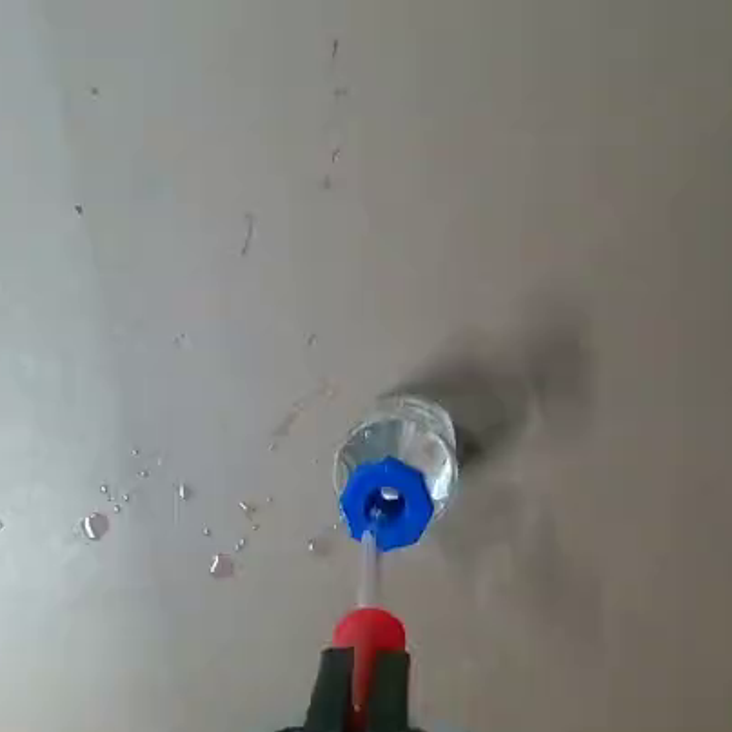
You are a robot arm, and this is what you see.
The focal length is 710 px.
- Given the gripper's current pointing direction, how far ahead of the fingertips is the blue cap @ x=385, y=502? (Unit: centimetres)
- Approx. 12.5 centimetres.
